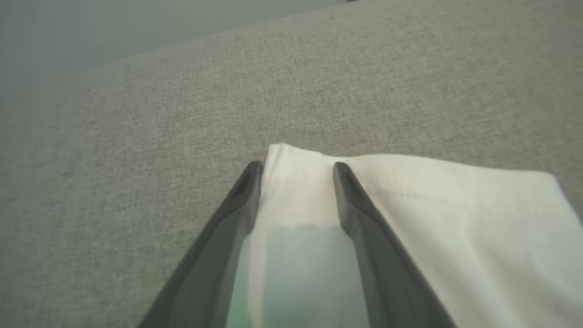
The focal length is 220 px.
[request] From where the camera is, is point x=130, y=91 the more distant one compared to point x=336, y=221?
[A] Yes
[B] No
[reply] [A] Yes
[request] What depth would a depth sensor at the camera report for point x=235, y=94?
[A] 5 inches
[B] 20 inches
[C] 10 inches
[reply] [A] 5 inches
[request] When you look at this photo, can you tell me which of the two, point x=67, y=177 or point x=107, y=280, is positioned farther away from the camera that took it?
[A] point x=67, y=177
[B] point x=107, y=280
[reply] [A] point x=67, y=177
